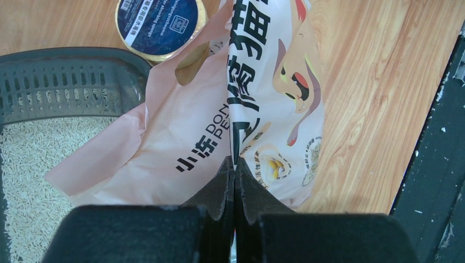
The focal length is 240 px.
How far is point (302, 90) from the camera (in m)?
0.186
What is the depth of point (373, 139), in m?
0.295
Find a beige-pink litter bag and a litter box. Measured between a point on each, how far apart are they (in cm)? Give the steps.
Beige-pink litter bag: at (246, 112), depth ≈ 11.9 cm
Litter box: at (65, 81), depth ≈ 23.9 cm
Gap in the image plane ≈ 18.4 cm
Depth gap = 23.9 − 11.9 = 12.0 cm
Distance = √(gap in the image plane² + depth gap²) = √(18.4² + 12.0²) = 22.0 cm
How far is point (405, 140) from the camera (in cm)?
29.4
